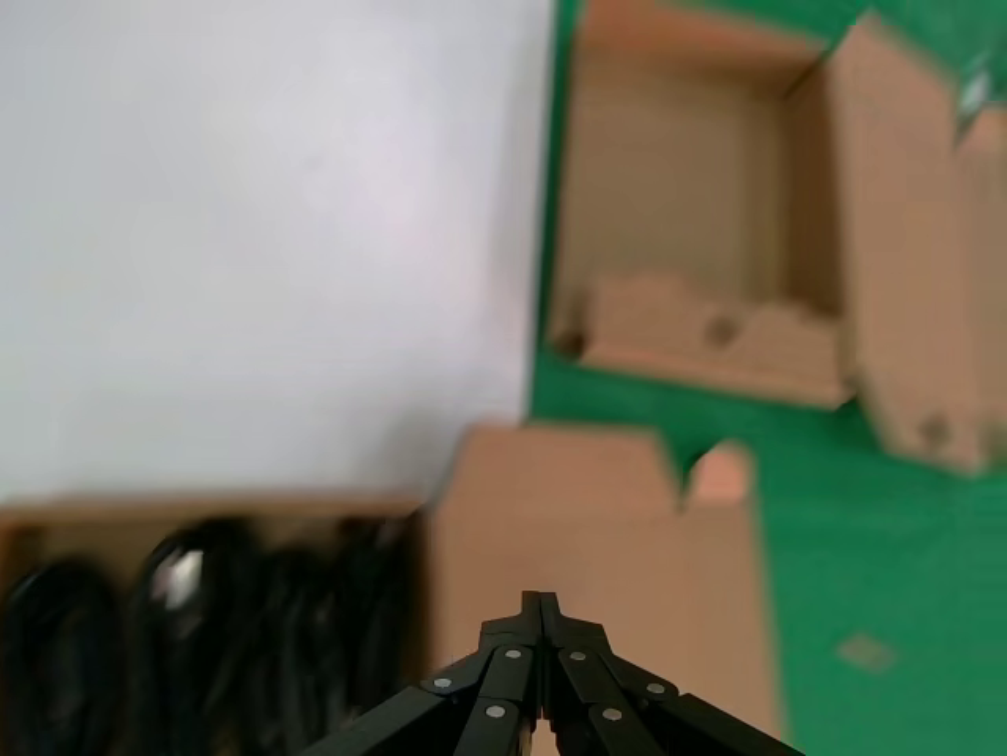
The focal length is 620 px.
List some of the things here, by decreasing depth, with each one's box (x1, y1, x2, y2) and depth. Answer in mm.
1. brown cardboard box: [549, 0, 1007, 471]; 447 mm
2. brown cardboard box: [430, 424, 785, 737]; 345 mm
3. white board: [0, 0, 552, 498]; 345 mm
4. brown cardboard box: [0, 491, 430, 679]; 295 mm
5. black cable bundle: [335, 517, 417, 713]; 289 mm
6. black cable bundle: [129, 520, 261, 756]; 268 mm
7. black cable bundle: [0, 561, 123, 756]; 256 mm
8. black cable bundle: [239, 548, 346, 756]; 255 mm

